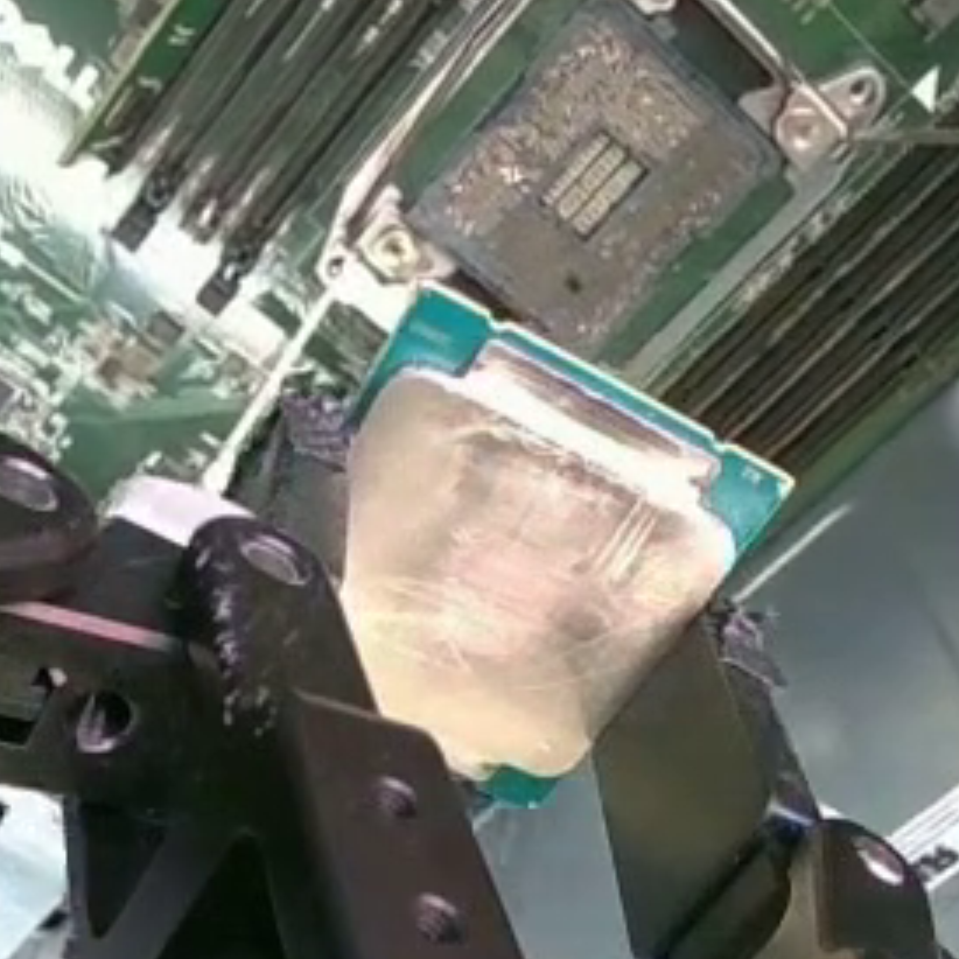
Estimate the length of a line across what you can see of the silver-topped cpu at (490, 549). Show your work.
True span: about 4.0 cm
Edge pixels: (348, 466), (662, 649)
Span in the image = sqrt((662 - 348)^2 + (649 - 466)^2) = 363 px
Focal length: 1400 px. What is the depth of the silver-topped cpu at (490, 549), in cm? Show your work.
Distance from the camera = focal length * true span / span in the image = 1400 * 4.0 / 363 = 15.4 cm
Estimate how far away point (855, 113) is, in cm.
27.2
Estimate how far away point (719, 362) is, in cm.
30.1
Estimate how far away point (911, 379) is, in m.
0.303
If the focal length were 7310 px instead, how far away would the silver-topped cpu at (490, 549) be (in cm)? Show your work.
Distance from the camera = focal length * true span / span in the image = 7310 * 4.0 / 363 = 80.6 cm
